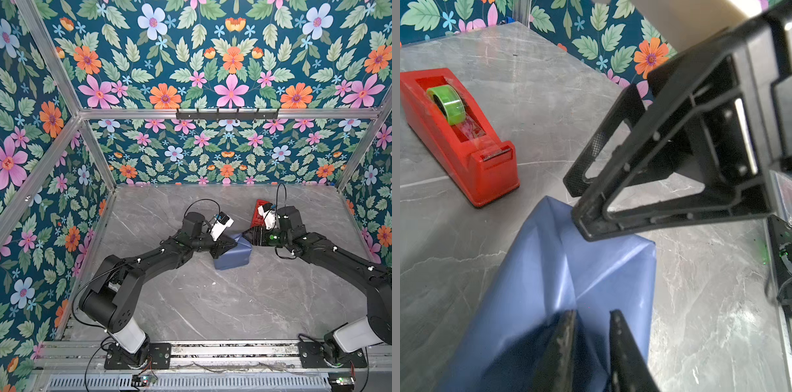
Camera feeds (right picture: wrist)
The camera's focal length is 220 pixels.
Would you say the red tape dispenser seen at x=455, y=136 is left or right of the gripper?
left
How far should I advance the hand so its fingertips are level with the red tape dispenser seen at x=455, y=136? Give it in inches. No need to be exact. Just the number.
7
